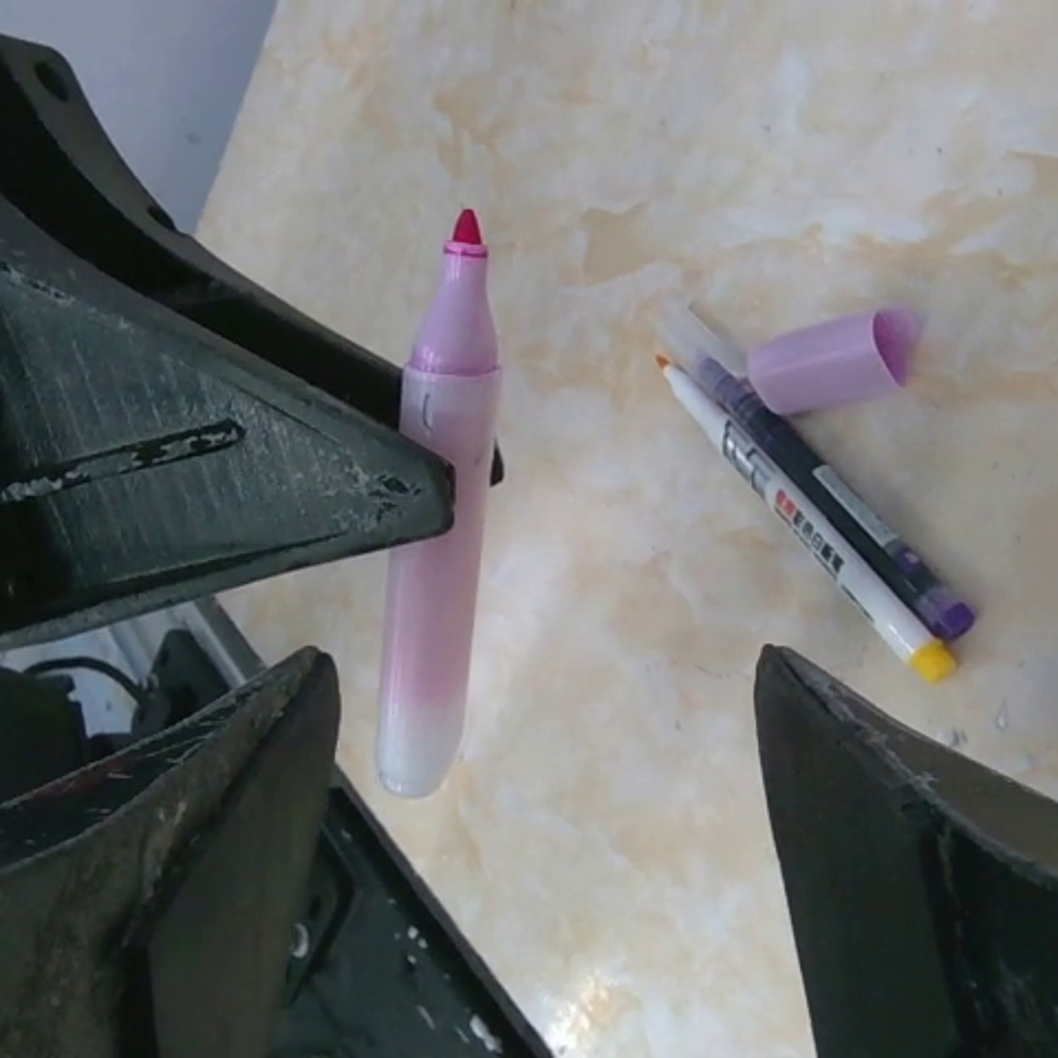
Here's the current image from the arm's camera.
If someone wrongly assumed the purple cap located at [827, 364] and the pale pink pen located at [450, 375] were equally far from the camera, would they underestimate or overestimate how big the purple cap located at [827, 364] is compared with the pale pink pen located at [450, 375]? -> underestimate
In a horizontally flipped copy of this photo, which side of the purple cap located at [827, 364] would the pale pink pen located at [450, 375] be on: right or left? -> right
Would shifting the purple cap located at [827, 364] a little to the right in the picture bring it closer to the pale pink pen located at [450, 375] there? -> no
